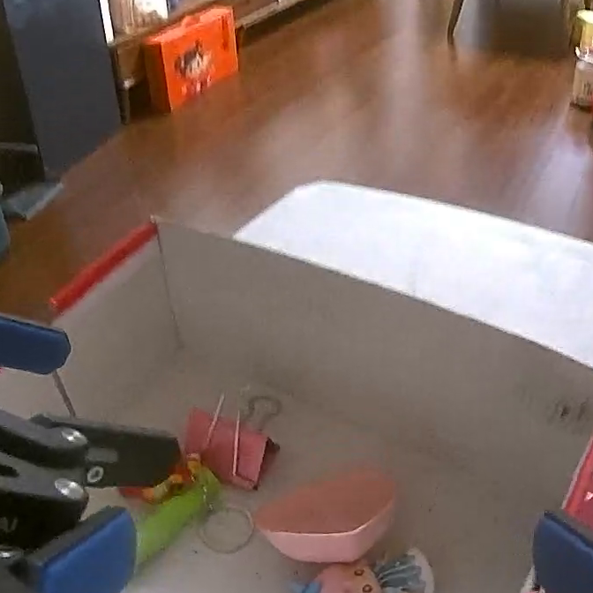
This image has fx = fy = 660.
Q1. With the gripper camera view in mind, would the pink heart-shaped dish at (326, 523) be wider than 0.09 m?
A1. No

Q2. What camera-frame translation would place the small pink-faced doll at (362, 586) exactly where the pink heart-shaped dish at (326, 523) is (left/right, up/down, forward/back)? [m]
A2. 0.017 m left, 0.023 m up, 0.031 m forward

